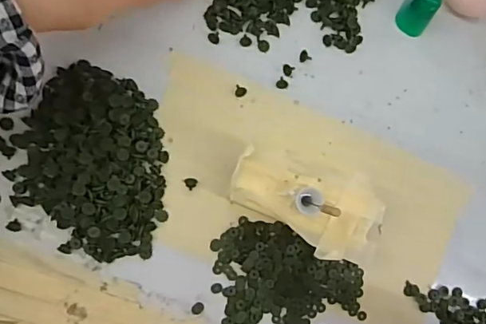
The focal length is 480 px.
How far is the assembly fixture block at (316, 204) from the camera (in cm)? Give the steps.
Opposite edges: (229, 186), (381, 228)
Real span ≈ 9.1 cm
Span in pixels = √((381 - 229)² + (228 - 186)²) = 158 px
Depth = focal length × real span / span in pixels = 480 × 9.1 / 158 = 27.6 cm
